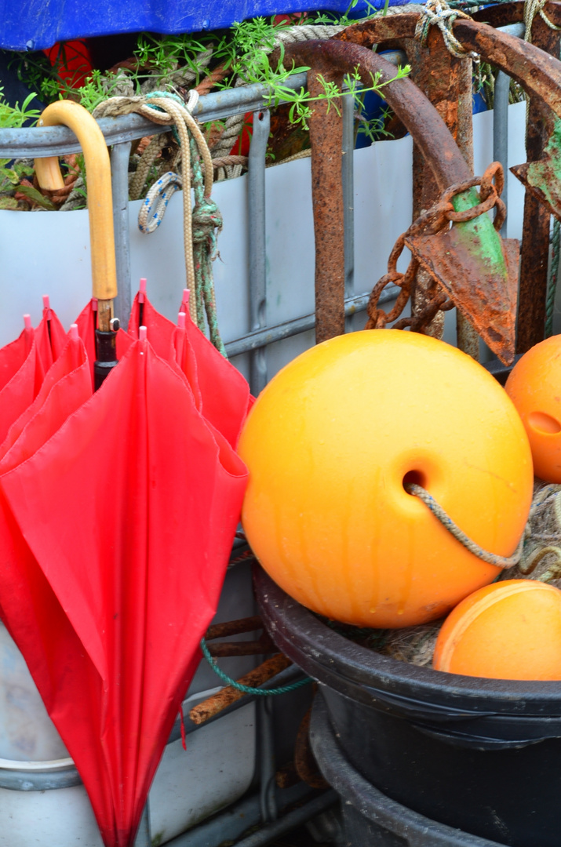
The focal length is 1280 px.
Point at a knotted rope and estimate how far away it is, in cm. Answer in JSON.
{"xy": [165, 188], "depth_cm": 161.2}
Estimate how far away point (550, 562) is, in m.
1.530
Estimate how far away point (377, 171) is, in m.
1.921
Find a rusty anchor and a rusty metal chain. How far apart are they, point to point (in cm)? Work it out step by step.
Rusty anchor: at (445, 170), depth ≈ 155.6 cm
Rusty metal chain: at (432, 228), depth ≈ 154.7 cm
Difference in the image plane ≈ 7.3 cm
Depth difference = 155.6 - 154.7 = 0.9 cm
Total distance = sqrt(difference in the image plane^2 + depth difference^2) = sqrt(7.3^2 + 0.9^2) = 7.4 cm
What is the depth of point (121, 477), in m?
1.524
